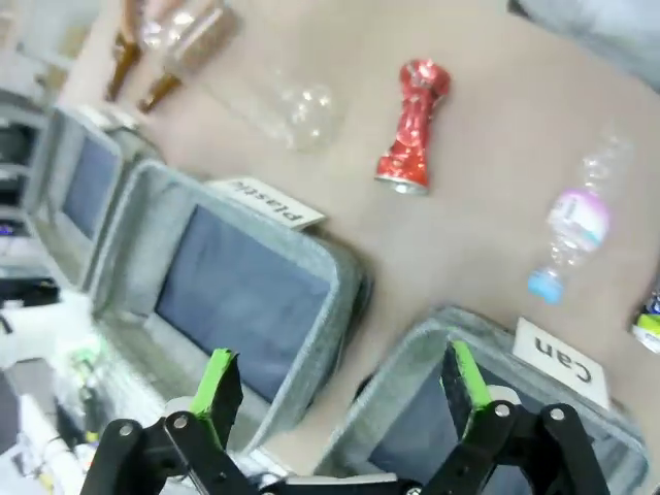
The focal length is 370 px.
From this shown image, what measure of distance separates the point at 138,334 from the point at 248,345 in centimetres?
16.0

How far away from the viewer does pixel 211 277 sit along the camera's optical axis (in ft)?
1.457

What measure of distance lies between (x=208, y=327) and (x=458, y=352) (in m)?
0.379

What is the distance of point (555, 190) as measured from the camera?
31.4 centimetres

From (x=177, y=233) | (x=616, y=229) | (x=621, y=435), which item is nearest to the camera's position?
(x=621, y=435)

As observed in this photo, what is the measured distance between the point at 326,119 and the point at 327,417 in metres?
0.334

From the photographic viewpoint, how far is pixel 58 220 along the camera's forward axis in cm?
58.3

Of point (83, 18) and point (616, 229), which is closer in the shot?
point (616, 229)

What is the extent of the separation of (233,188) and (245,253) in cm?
8.4

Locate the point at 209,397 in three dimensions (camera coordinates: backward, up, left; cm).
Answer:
(-10.4, -4.3, 3.7)

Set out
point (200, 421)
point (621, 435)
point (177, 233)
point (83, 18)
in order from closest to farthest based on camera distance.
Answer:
point (200, 421), point (621, 435), point (177, 233), point (83, 18)

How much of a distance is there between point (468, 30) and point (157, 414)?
0.837 meters

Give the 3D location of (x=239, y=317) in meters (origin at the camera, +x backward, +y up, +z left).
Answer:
(-0.428, -0.073, 0.107)

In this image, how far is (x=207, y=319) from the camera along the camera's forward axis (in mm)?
446

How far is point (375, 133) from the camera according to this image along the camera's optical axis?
378 mm

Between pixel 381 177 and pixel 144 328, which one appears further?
pixel 144 328

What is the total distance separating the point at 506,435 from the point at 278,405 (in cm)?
24.4

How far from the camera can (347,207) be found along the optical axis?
39.0 cm

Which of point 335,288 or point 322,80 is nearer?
point 335,288

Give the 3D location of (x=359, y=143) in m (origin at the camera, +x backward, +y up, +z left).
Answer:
(-0.385, 0.118, -0.030)

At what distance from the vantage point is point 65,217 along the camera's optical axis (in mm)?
577

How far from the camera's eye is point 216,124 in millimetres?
452

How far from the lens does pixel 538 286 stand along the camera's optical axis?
0.936 ft
